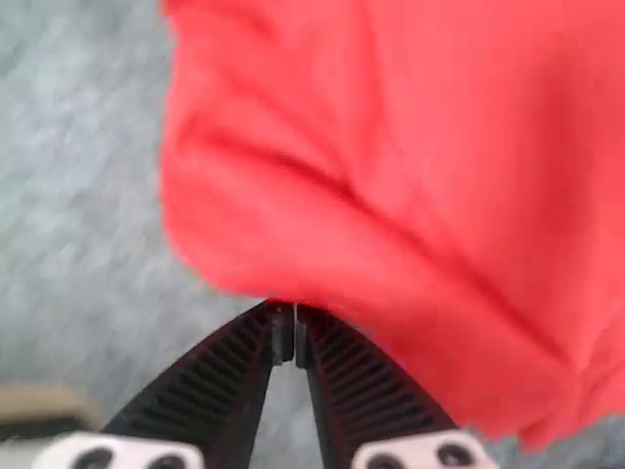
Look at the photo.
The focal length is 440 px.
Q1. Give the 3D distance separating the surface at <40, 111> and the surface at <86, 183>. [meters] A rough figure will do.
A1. That's roughly 0.02 m.

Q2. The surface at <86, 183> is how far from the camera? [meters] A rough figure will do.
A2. About 0.12 m.

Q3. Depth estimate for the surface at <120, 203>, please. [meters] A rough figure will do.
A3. It's about 0.12 m away.

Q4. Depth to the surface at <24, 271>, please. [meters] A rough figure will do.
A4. Close to 0.12 m.

